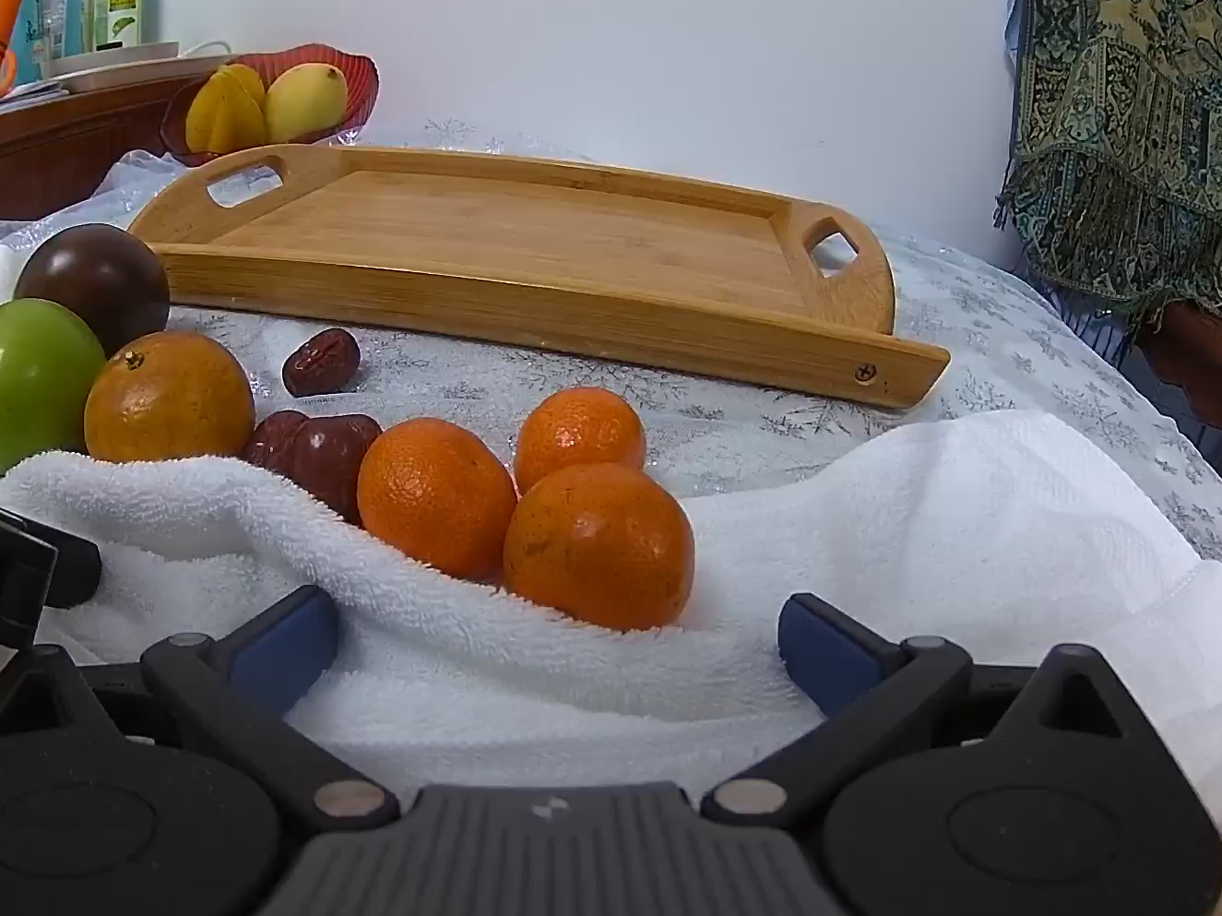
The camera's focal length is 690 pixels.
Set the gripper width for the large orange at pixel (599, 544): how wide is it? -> 3.9 cm
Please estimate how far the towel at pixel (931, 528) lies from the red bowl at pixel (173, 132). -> 68.4 cm
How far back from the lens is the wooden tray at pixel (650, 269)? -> 32.1 cm
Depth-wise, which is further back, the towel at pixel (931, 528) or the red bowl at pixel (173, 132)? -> The red bowl
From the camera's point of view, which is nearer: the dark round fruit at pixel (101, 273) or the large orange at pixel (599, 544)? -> The large orange
